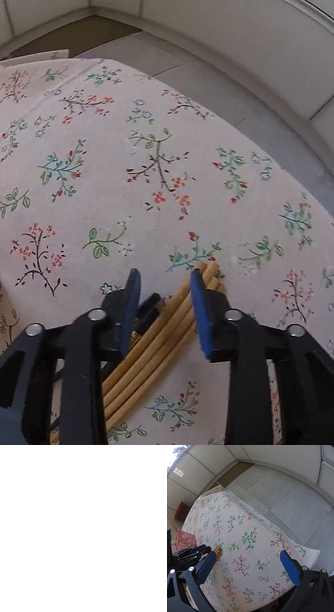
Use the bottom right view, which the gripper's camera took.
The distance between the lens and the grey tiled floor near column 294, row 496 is 44 cm.
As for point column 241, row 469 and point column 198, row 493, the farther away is point column 198, row 493.
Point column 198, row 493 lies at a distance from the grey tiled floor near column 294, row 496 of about 122 cm.
